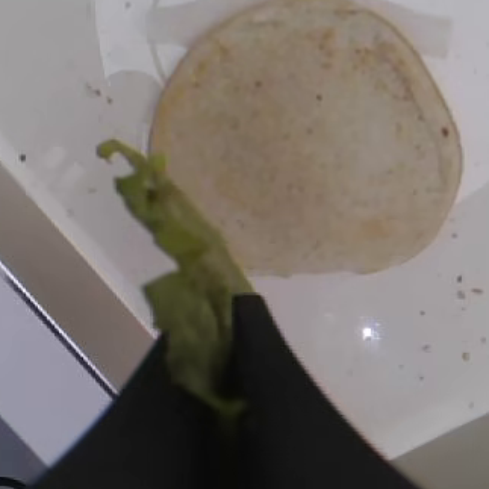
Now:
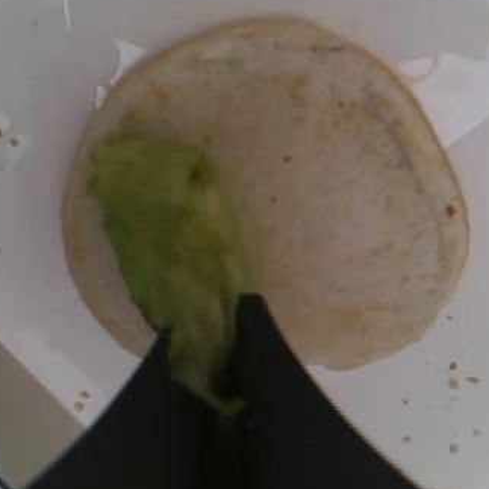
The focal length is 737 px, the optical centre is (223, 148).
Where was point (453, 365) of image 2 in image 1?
[459, 278]
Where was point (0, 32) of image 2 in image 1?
[102, 13]
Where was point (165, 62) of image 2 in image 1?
[226, 26]
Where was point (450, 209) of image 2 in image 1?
[445, 131]
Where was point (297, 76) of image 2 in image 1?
[324, 32]
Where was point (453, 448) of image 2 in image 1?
[465, 356]
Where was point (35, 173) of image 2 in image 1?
[125, 124]
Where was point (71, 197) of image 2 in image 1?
[155, 135]
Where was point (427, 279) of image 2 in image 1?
[431, 191]
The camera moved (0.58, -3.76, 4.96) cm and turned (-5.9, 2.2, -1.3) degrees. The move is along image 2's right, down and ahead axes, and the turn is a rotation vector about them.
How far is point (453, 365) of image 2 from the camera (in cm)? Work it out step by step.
Match in image 1: (459, 278)
Lens distortion: small
With the camera's turn undone = (459, 278) rotated by (5.9, -2.2, 1.3) degrees = (423, 205)
Parallax in y = 205 - 365 = -160 px
Pixels from centre = 205 - 148 = 57 px
Depth = (focal length * move down - pixels from centre * move ahead) / parallax = (737 * (-3.76) - 57 * 4.96) / (-160) = (-2771.12 - 282.72) / (-160) = -3053.84 / (-160) = 19.1 cm
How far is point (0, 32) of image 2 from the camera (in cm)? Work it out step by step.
Match in image 1: (102, 13)
Lens distortion: small
With the camera's turn undone = (102, 13) rotated by (5.9, -2.2, 1.3) degrees = (73, -72)
Parallax in y = -72 - 32 = -104 px
Pixels from centre = -72 - 148 = -220 px
Depth = (focal length * move down - pixels from centre * move ahead) / parallax = (737 * (-3.76) - (-220) * 4.96) / (-104) = (-2771.12 - (-1091.2)) / (-104) = -1679.92 / (-104) = 16.2 cm
